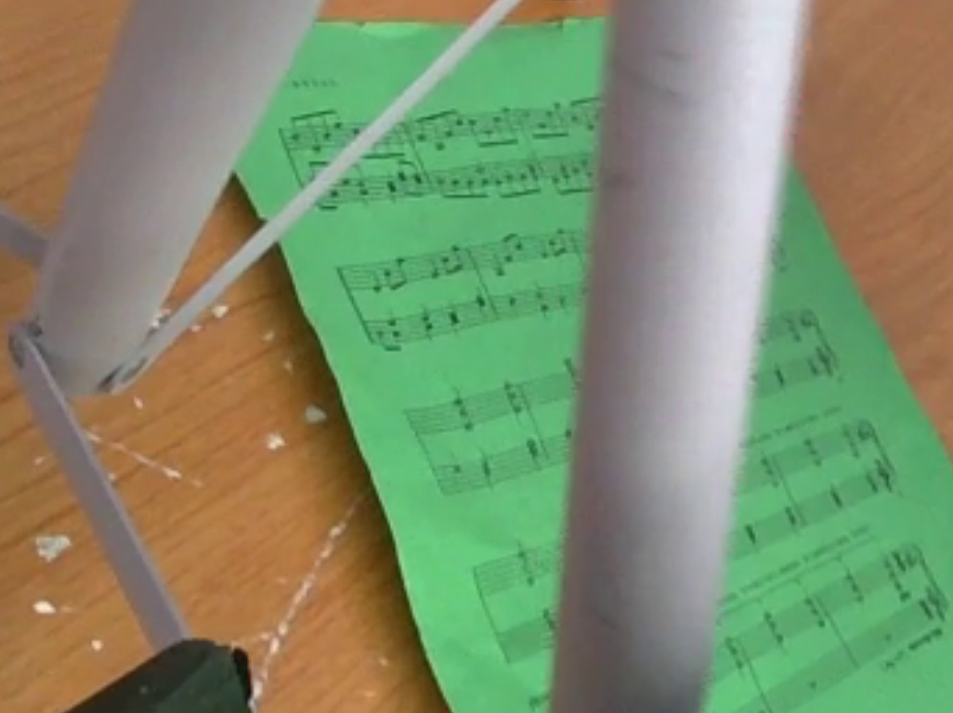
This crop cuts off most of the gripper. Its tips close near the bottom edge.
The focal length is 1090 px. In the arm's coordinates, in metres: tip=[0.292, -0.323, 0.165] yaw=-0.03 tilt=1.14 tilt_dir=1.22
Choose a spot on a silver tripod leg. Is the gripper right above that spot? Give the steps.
Silver tripod leg: at (686, 332)
Going straight down, the gripper lands at: (633, 708)
Offset right in the image ≈ -0.017 m (measured parallel to the ground, though from here the point appears right of the landing spot)
Offset up in the image ≈ 0.015 m
Image right, in the arm's axes = (cos(yaw), sin(yaw)) = (cos(-0.03), sin(-0.03)) = (1.000, -0.030)
Image up, in the arm's axes = (-sin(yaw), cos(yaw)) = (0.030, 1.000)
Move = offset right · image right + offset up · image up = -0.017 · (1.000, -0.030) + 0.015 · (0.030, 1.000) = (-0.017, 0.016) m
Goal = tip + move = (0.292, -0.323) + (-0.017, 0.016) = (0.275, -0.307) m
Distance to move = √((-0.017)² + 0.016²) = 0.023 m
Lined up (within 0.02 m)? 0.023 ≥ 0.02, so no
